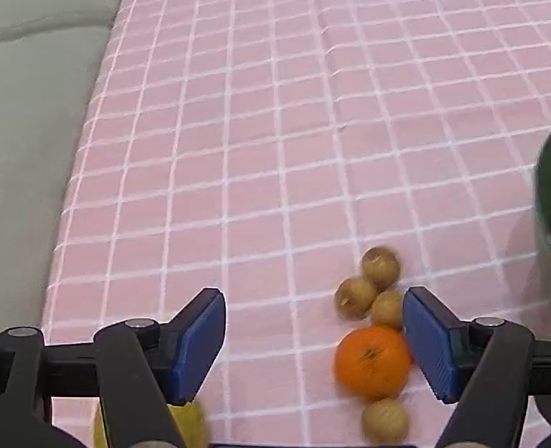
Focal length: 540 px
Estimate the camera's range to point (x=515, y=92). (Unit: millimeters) Measured from the camera, point (x=515, y=92) is 430 millimeters away.
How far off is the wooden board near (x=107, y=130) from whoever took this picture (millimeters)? I'd need a view that shows the wooden board, and this one doesn't.
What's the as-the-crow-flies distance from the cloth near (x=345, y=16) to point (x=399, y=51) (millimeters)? distance from the cloth near (x=345, y=16) to point (x=399, y=51) is roughly 89 millimeters
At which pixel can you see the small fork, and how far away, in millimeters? The camera can't see the small fork from here.
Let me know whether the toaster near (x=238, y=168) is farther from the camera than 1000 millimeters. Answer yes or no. I can't tell, because I don't see any toaster.
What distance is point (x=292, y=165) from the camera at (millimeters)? The depth of point (x=292, y=165) is 428 millimeters.
